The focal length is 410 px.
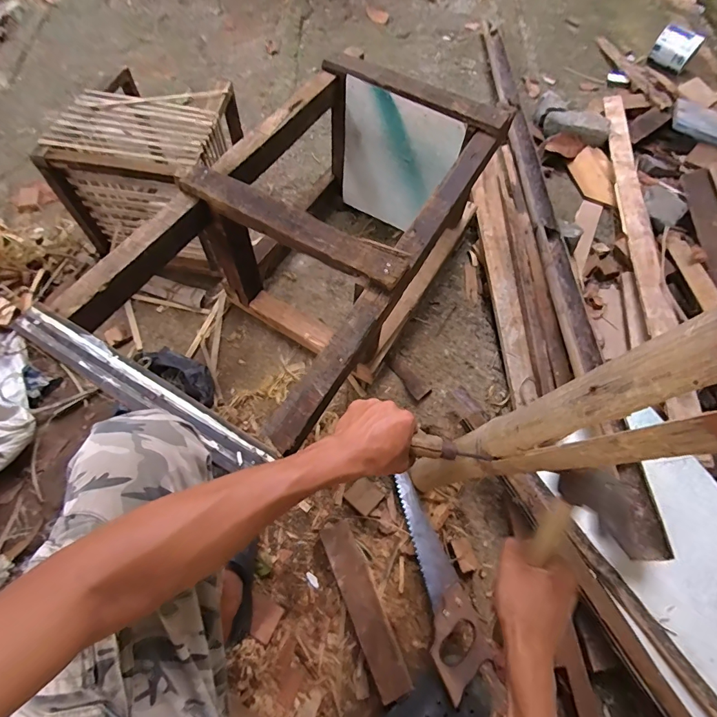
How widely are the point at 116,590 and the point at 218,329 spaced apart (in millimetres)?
759

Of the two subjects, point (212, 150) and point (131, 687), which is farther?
point (212, 150)

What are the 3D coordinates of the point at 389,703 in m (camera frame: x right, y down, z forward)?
(0.049, 0.556, 0.664)

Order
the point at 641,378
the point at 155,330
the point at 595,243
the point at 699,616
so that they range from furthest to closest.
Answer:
the point at 595,243 > the point at 155,330 > the point at 699,616 > the point at 641,378

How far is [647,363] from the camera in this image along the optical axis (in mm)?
280

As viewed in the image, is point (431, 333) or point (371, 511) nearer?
point (371, 511)

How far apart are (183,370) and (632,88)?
168.5cm

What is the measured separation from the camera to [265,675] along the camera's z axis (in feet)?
2.373

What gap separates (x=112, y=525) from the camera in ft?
1.049

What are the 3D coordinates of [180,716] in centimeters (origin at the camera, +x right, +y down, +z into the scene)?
(-16.1, 32.3, 37.1)

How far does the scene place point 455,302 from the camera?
1.052 metres

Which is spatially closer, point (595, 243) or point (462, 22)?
point (595, 243)

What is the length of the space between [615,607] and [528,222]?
2.789 ft

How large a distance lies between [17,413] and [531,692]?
3.155 ft

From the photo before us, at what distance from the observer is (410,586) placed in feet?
2.544

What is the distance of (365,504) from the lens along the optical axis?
0.848 metres

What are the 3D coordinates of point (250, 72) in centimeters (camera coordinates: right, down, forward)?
(-38.4, -101.4, 146.0)

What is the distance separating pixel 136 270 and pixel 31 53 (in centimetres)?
164.3

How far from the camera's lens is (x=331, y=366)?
0.573 metres

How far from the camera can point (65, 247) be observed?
1027mm

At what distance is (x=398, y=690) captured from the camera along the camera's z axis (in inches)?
26.39

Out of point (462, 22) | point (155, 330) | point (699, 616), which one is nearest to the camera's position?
point (699, 616)

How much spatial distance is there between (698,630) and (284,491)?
79.2 cm
